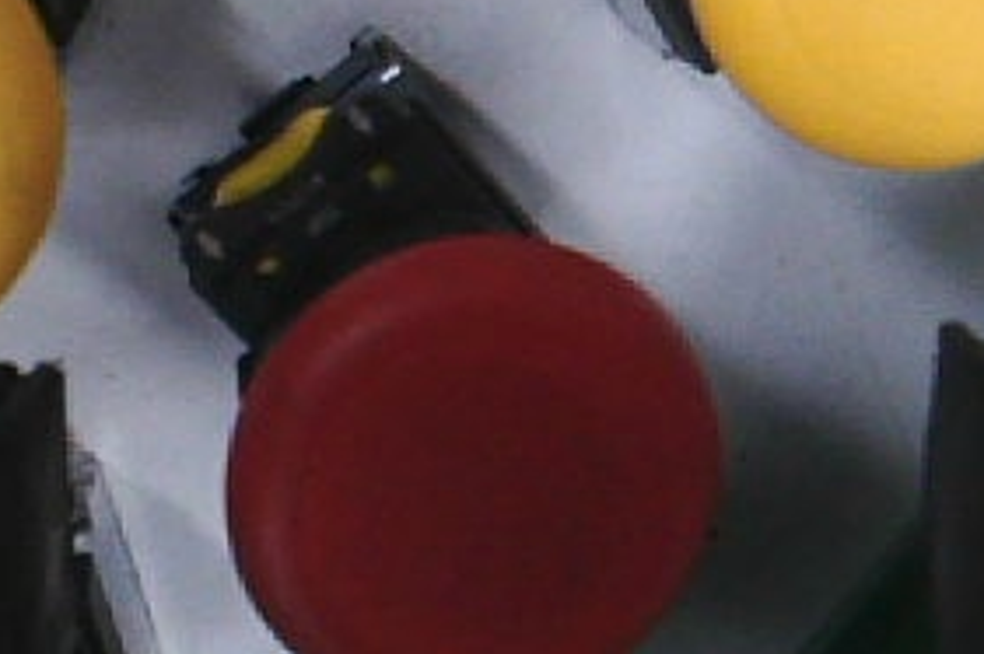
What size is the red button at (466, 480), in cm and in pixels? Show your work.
Real span ≈ 3.8 cm
Opposite edges: (295, 652), (649, 298)
Apparent span = √((649 - 295)² + (652 - 298)²) = 501 px
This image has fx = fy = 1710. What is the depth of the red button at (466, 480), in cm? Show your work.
Depth = focal length × real span / apparent span = 1710 × 3.8 / 501 = 13.0 cm
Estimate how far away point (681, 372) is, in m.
0.132
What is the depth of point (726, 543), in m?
0.221
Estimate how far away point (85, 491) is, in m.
0.200
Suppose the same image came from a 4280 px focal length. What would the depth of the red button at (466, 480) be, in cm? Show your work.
Depth = focal length × real span / apparent span = 4280 × 3.8 / 501 = 32.5 cm
